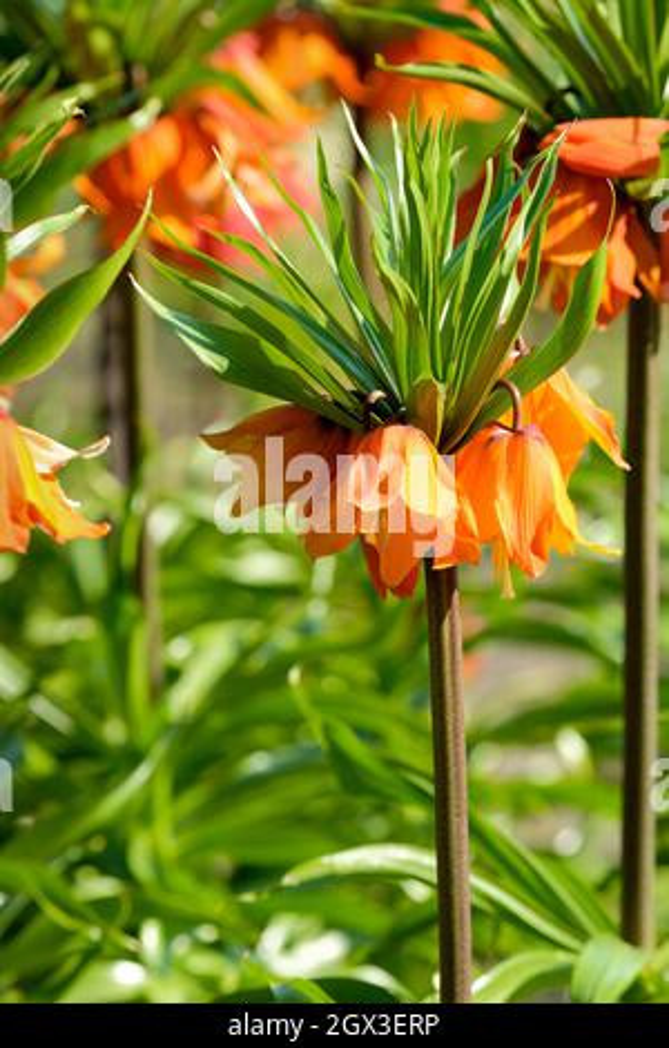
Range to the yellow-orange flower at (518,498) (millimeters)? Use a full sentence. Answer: From the viewpoint of this photo, the yellow-orange flower at (518,498) is 1142 millimeters away.
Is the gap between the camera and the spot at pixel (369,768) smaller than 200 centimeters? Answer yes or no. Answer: yes
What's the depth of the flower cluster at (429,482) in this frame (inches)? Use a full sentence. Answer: Measured from the camera, the flower cluster at (429,482) is 43.8 inches away.
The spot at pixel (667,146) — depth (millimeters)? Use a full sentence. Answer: The spot at pixel (667,146) is at a depth of 1268 millimeters.
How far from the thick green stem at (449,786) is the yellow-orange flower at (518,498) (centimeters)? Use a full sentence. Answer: The vector from the yellow-orange flower at (518,498) to the thick green stem at (449,786) has a length of 10.9 centimeters.
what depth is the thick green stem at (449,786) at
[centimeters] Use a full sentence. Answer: Seen from the camera, the thick green stem at (449,786) lies at a depth of 116.1 centimeters.
